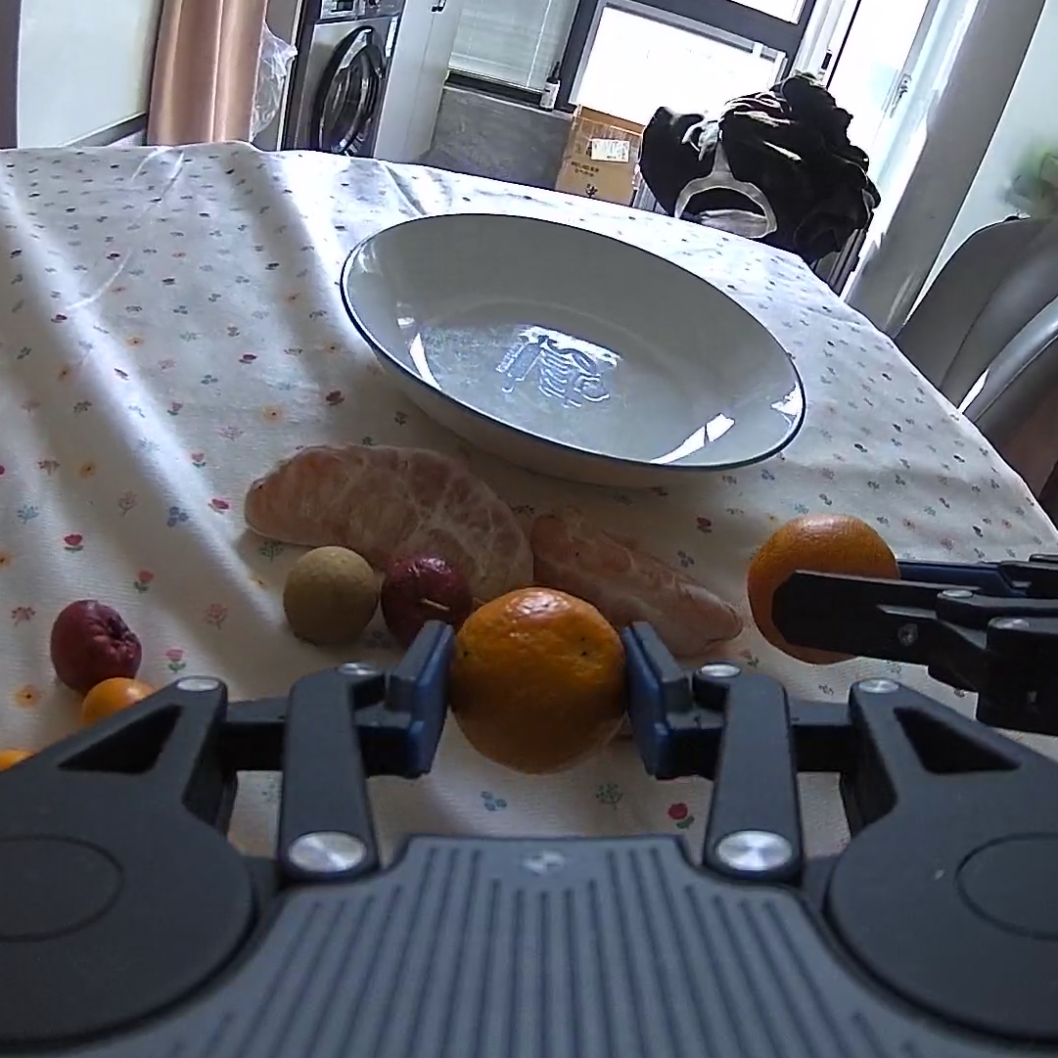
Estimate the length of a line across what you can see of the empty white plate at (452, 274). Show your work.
Physical span ≈ 19.7 cm
Opposite edges: (339, 276), (800, 429)
Apparent span = sqrt((800 - 339)^2 + (429 - 276)^2) = 486 px
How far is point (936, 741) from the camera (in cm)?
7.7
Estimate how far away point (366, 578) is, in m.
0.20
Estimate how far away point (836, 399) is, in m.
0.40
